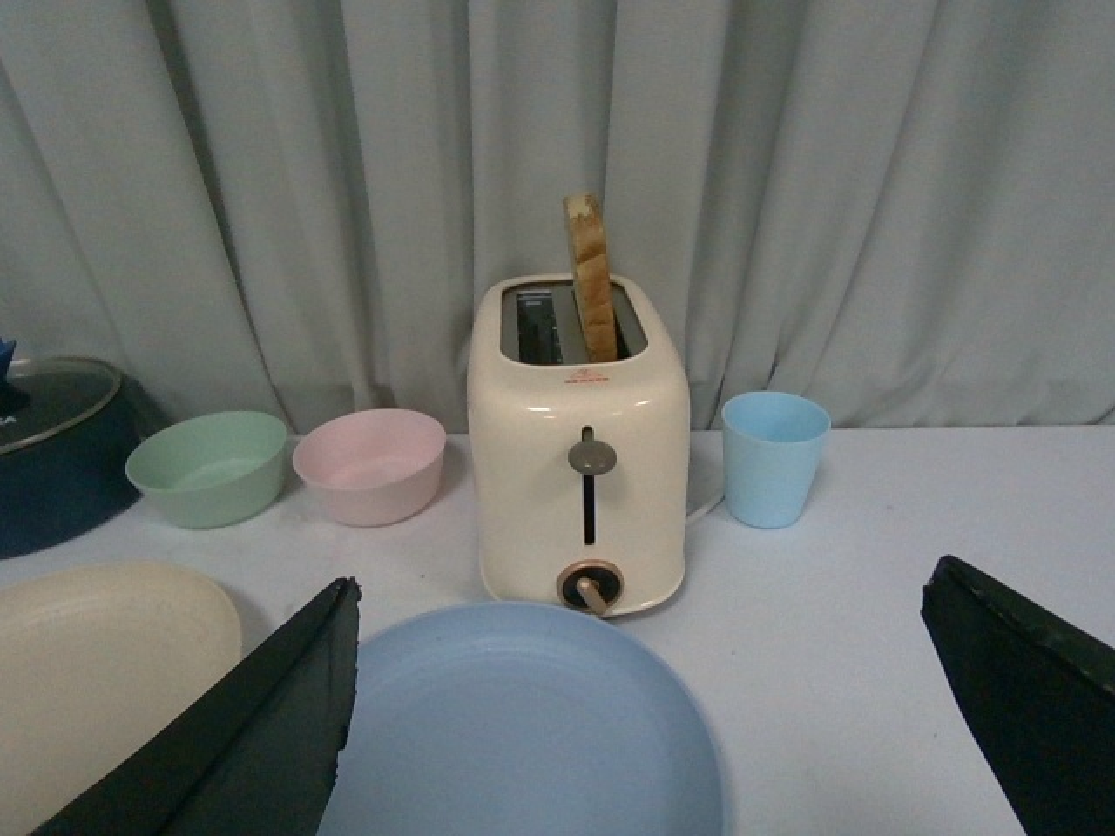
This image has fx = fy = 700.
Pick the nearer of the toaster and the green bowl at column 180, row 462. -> toaster
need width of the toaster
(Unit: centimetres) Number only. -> 12.3
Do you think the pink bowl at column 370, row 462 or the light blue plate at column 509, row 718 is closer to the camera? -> light blue plate
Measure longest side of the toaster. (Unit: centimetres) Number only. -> 18.5
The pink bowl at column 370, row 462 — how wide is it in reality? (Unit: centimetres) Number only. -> 11.2
